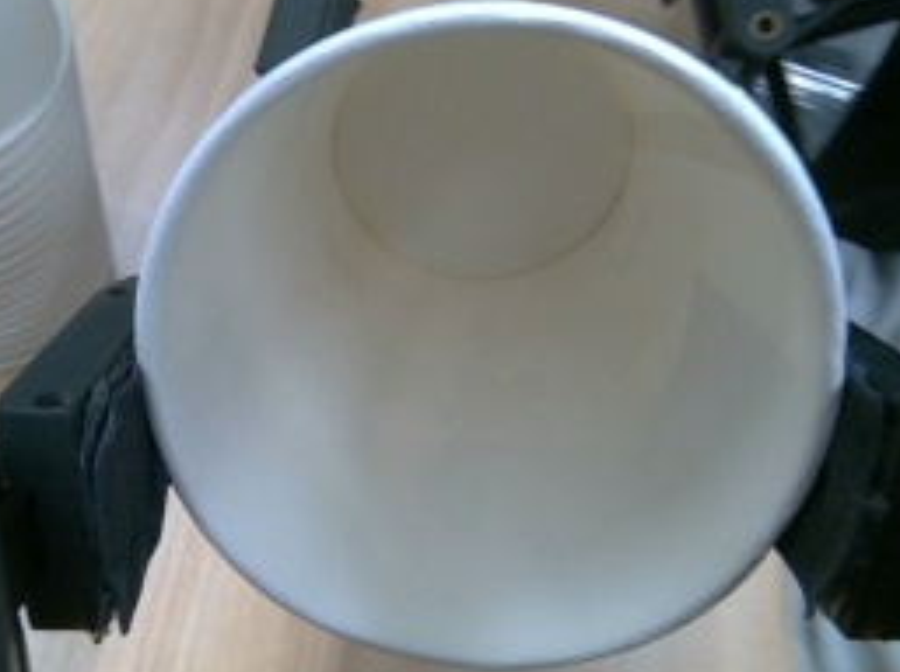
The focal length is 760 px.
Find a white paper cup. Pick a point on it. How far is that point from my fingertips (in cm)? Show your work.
Where the fingertips would meet: at (432, 321), depth: about 11.2 cm
White paper cup: at (492, 299), depth: about 14.8 cm
Ahead = object depth - fingertip depth = 14.8 - 11.2 = 3.6 cm
Right of the fingertips: about 1.5 cm
Down from the fingertips: about -0.4 cm
Total distance = sqrt(ahead^2 + right^2 + down^2) = sqrt(3.6^2 + 1.5^2 + (-0.4)^2) = 3.9 cm
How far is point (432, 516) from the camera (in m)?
0.097
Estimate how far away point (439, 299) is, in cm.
14.7
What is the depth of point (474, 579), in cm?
9.0
